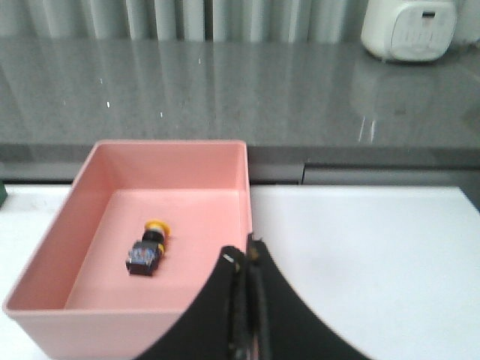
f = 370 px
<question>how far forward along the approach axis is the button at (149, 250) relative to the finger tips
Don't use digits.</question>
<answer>Thirty-three centimetres.</answer>
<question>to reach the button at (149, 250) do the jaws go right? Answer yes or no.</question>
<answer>No.</answer>
